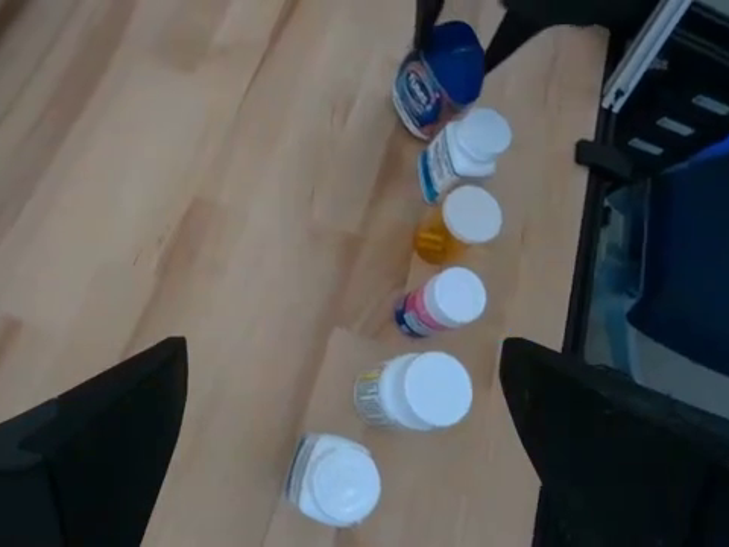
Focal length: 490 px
[request] Could you work out the full three-part move from my fingertips to the white bottle at (465, 149)? A rough figure will do.
[reply] Right by 110 millimeters, then up by 20 millimeters, then forward by 288 millimeters.
